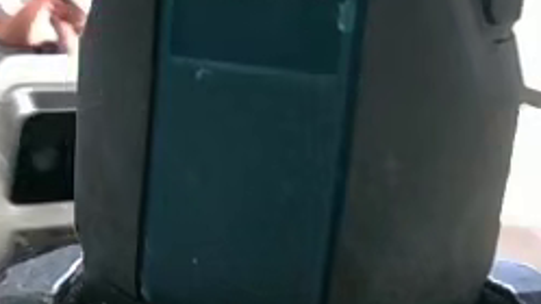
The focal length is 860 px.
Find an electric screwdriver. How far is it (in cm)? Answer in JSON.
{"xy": [300, 66], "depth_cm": 6.2}
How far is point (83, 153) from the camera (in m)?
0.071
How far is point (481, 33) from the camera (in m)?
0.064
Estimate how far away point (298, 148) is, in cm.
6.4
